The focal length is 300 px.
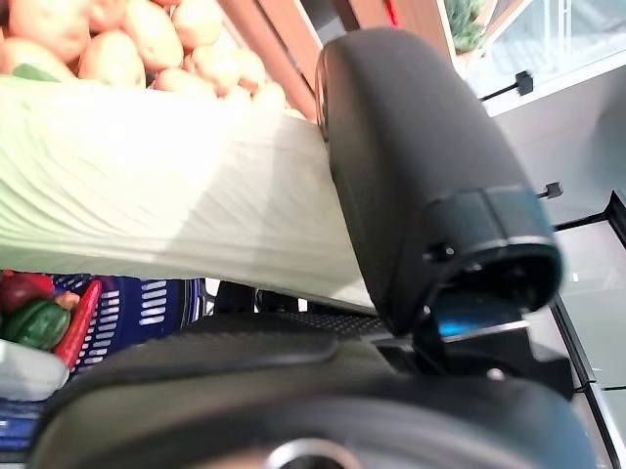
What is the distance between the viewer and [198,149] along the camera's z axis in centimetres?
10.6

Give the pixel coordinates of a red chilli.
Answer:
[78, 322]

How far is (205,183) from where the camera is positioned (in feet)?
0.34

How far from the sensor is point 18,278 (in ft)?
1.55

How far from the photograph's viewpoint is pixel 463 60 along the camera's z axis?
477 millimetres

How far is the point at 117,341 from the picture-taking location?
0.48m

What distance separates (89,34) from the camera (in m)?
0.30

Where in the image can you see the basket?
[148, 311]

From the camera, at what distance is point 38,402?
41.7cm

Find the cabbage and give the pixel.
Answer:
[165,200]

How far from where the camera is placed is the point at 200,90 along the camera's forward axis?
1.377 feet
